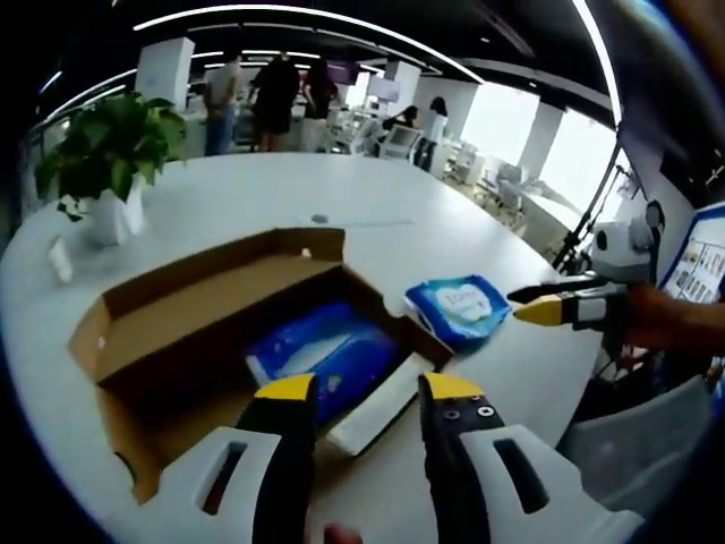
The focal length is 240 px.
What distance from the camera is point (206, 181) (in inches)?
21.37

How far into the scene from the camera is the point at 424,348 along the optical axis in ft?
0.72

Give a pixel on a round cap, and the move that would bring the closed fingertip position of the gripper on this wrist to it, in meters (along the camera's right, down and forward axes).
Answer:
(322,219), offset (-0.102, -0.163, 0.384)

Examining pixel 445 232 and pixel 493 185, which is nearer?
pixel 445 232

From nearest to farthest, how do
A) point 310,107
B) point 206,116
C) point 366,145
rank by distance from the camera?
point 206,116 → point 310,107 → point 366,145

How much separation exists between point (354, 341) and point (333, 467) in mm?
132

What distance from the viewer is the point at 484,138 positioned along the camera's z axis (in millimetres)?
4302

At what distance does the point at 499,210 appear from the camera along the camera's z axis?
3.39 meters

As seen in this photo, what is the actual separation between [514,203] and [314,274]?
12.158 feet

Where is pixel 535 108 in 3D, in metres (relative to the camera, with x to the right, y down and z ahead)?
(3.401, -3.360, 3.198)

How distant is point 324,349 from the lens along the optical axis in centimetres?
20.9

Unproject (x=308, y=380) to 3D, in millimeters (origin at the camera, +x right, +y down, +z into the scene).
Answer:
(-29, 50, 101)

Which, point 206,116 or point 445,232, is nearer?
point 445,232

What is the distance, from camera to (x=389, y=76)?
4.56 metres

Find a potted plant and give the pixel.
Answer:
[107, 152]

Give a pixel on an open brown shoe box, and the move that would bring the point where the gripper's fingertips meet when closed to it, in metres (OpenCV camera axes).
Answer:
(215, 312), offset (-0.136, -0.014, 0.057)

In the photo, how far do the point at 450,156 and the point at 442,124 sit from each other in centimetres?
105.2

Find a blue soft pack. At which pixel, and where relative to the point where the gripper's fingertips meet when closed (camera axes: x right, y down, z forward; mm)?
[333, 357], offset (-30, 27, 79)

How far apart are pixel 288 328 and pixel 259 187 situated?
497 mm

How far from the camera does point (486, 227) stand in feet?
2.40

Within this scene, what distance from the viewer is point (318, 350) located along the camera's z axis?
0.21 meters
